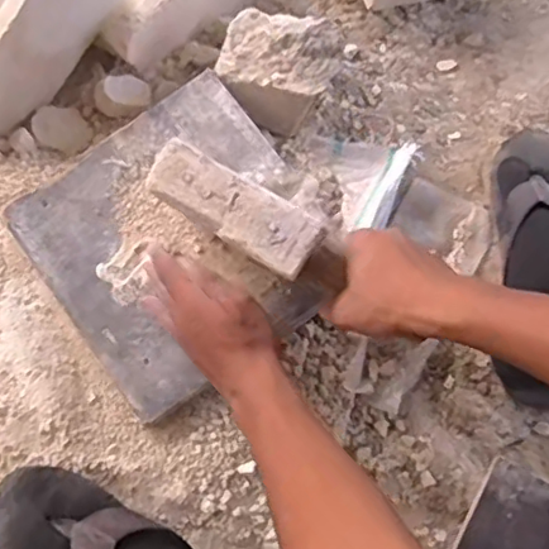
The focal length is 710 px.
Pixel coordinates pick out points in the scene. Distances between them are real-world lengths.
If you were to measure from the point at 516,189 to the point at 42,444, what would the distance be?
1.606ft

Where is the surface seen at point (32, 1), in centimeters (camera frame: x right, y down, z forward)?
(-21.8, -24.3, 63.8)

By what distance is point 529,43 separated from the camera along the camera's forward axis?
2.606ft

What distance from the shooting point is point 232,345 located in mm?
543

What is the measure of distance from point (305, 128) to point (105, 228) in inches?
9.51

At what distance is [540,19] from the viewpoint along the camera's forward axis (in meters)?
0.80

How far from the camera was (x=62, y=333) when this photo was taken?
0.63 meters

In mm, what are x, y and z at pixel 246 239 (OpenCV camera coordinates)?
(-23, -25, 538)

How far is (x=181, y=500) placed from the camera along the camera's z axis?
0.61 metres

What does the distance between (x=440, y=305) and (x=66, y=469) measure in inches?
13.31

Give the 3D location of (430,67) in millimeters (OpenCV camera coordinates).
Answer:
(168, -223, 792)

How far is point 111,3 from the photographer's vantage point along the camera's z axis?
686 millimetres

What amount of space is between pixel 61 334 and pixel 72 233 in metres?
0.10

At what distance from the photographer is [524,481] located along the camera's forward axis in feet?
1.82

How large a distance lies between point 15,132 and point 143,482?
373mm

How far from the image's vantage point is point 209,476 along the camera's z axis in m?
0.61

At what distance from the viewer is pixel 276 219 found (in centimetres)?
53.8

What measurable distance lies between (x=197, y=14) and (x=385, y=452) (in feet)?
1.56
